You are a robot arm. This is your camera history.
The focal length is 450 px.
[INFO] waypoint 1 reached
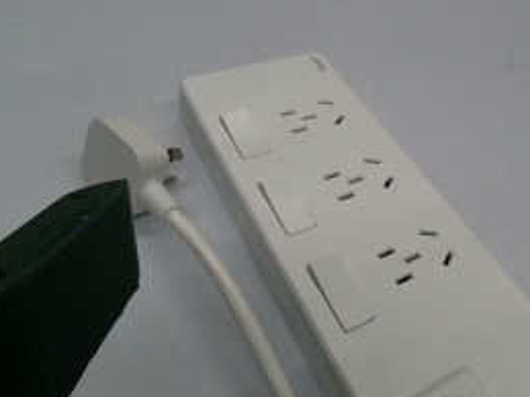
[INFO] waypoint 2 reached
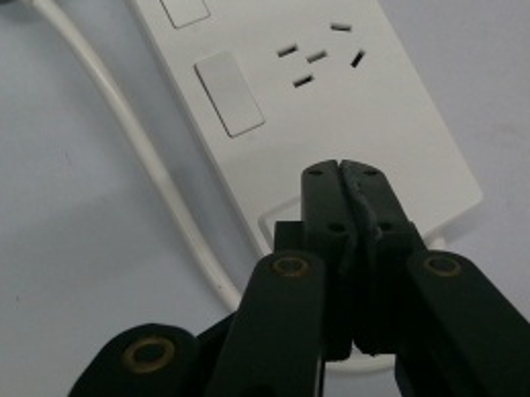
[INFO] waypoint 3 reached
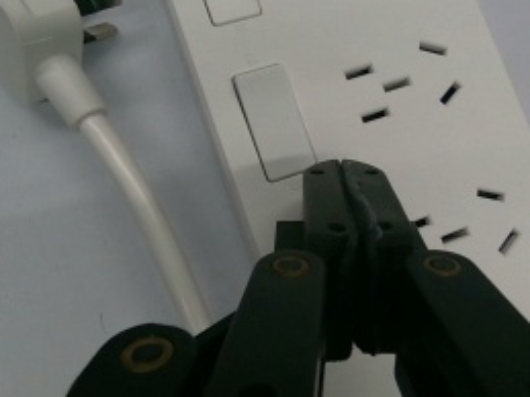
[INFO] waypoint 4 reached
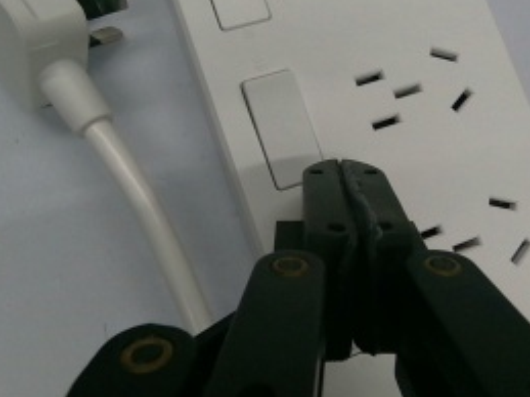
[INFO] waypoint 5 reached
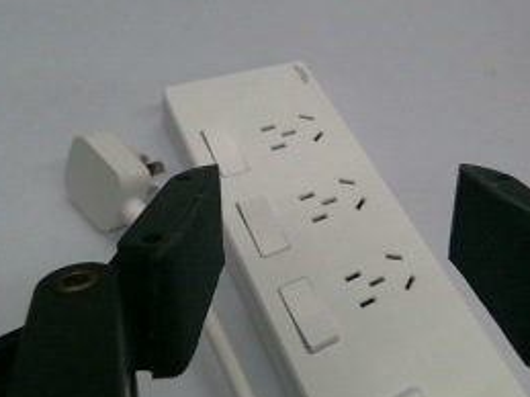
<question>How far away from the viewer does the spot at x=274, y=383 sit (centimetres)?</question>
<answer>18.9 centimeters</answer>
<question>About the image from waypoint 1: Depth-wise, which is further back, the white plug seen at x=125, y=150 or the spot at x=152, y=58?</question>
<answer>the spot at x=152, y=58</answer>
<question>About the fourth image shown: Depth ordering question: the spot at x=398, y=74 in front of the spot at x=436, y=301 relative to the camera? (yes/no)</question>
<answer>no</answer>
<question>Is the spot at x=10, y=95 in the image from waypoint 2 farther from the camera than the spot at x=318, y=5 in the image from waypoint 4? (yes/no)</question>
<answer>yes</answer>
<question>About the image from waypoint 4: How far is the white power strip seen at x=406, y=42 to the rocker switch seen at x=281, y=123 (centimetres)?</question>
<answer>4.3 centimeters</answer>
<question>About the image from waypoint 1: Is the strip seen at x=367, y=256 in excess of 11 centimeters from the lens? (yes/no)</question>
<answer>yes</answer>
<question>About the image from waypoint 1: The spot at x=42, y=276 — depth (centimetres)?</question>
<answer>7.0 centimeters</answer>
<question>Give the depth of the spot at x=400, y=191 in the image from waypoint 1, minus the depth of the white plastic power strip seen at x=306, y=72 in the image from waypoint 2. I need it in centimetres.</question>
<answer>3.7 centimeters</answer>
